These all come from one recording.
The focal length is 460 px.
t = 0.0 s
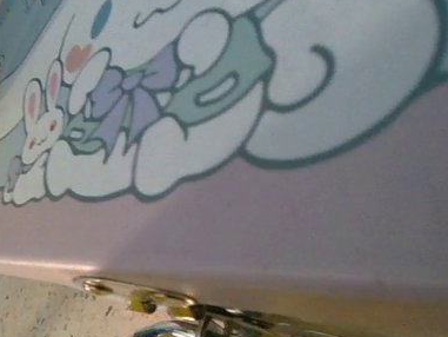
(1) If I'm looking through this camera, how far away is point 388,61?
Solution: 3.7 cm
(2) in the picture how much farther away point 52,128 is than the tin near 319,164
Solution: 3.9 cm
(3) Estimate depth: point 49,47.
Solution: 9.4 cm
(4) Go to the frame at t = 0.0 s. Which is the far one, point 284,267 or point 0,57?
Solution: Point 0,57
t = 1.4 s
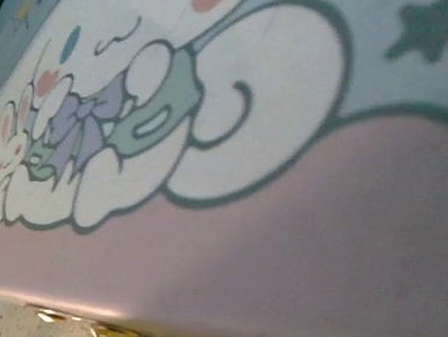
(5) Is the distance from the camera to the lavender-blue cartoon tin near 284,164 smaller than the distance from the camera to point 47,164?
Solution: Yes
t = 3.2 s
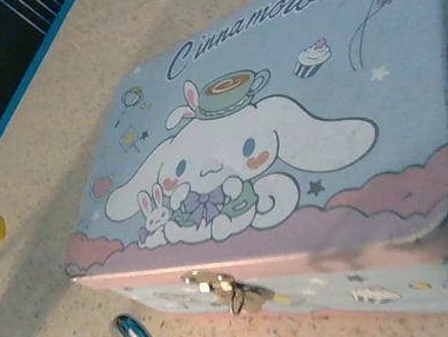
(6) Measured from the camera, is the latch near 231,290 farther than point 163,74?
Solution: No
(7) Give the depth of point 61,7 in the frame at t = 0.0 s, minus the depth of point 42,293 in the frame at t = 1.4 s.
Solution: 4.8 cm
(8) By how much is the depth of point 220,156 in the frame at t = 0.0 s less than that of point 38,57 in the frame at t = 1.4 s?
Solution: 4.7 cm
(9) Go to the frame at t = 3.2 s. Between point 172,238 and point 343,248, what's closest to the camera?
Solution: Point 343,248
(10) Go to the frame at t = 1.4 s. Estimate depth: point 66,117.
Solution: 6.7 cm
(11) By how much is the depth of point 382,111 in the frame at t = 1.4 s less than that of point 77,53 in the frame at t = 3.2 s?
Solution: 54.5 cm
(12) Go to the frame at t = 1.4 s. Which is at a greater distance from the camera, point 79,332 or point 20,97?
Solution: Point 79,332
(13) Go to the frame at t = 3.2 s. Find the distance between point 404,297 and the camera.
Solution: 16.4 cm
